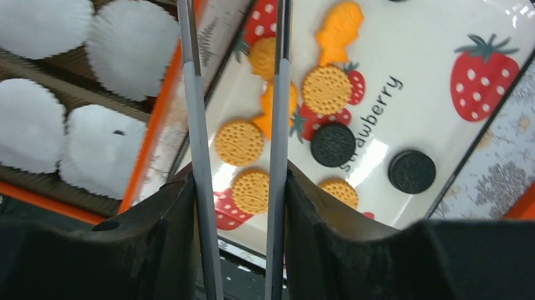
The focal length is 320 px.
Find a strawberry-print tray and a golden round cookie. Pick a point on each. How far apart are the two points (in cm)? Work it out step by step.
Strawberry-print tray: at (443, 50), depth ~ 31.6 cm
Golden round cookie: at (239, 143), depth ~ 32.4 cm
Offset across the image ~ 22.2 cm
Depth offset = 32.4 - 31.6 = 0.8 cm
Straight-line distance = sqrt(offset across the image**2 + depth offset**2) = sqrt(22.2**2 + 0.8**2) = 22.2 cm
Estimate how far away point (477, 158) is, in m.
0.342
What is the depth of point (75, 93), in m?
0.281
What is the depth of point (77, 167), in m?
0.336
